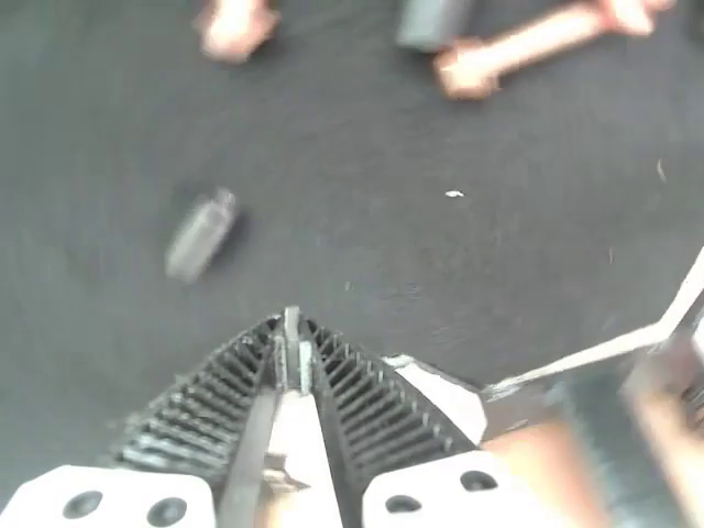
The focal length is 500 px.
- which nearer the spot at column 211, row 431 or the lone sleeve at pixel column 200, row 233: spot at column 211, row 431
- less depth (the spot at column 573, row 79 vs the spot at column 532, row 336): spot at column 573, row 79
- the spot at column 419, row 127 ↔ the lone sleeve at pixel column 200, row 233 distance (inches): 4
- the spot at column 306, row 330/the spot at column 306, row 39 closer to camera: spot at column 306, row 330
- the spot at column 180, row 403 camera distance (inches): 4
